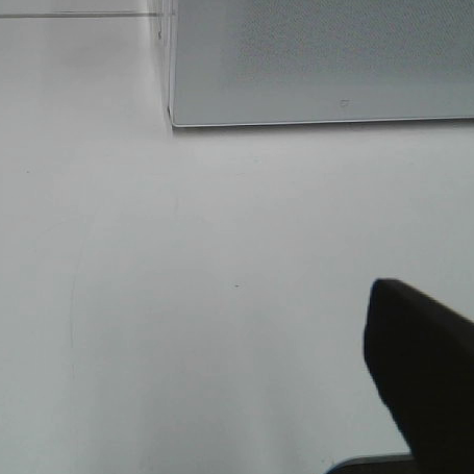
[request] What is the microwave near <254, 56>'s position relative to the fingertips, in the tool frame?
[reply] Right by 88 mm, up by 41 mm, forward by 405 mm.
